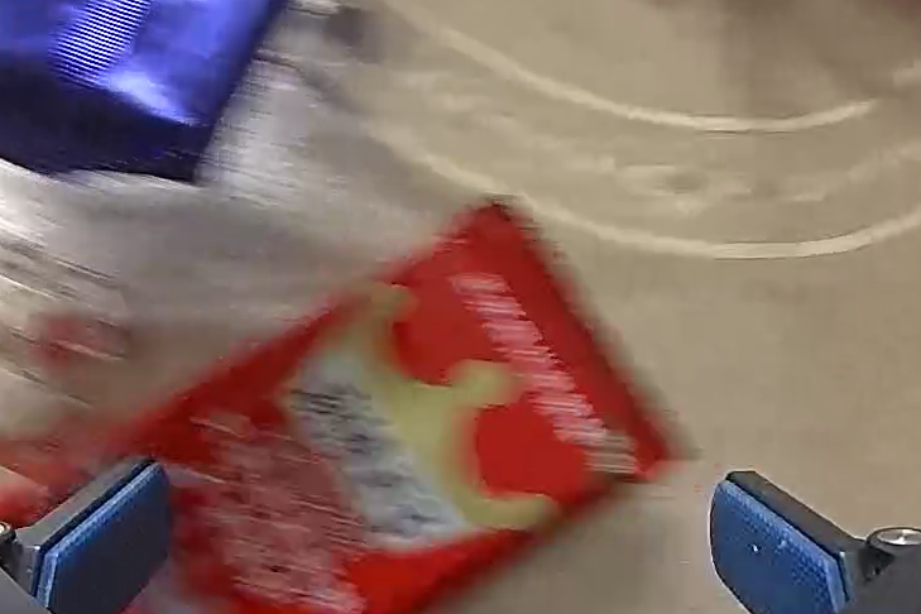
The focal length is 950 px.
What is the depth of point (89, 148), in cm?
14.7
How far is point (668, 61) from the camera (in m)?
0.201
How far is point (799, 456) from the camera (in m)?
0.167
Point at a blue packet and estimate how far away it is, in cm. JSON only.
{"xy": [119, 19], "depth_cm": 14.8}
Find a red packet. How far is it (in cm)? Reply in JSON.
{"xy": [350, 470], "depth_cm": 14.8}
